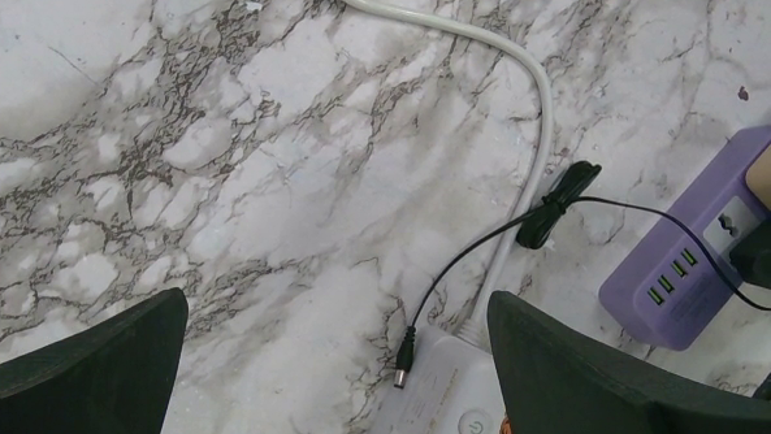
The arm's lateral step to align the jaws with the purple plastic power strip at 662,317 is 18.1 centimetres right.
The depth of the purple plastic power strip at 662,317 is 29.0 centimetres.
